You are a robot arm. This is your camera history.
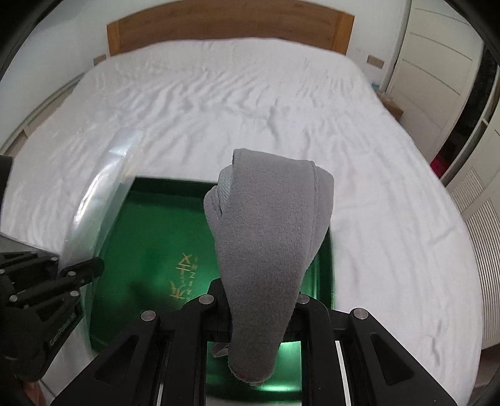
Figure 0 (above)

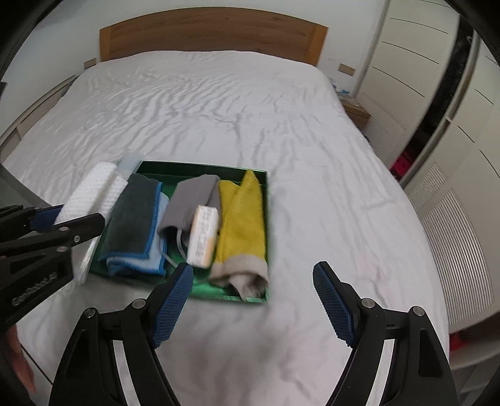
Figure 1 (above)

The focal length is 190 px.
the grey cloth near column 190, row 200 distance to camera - 8.2 inches
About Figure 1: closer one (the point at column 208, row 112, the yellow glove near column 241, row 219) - The yellow glove near column 241, row 219
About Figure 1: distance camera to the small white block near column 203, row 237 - 7.0 inches
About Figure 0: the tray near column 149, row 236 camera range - 7.8 inches
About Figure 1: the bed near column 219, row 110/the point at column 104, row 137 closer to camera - The point at column 104, row 137
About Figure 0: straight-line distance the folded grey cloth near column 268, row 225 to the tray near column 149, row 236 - 7.1 inches
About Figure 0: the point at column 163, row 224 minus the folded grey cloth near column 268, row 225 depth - 5.5 inches
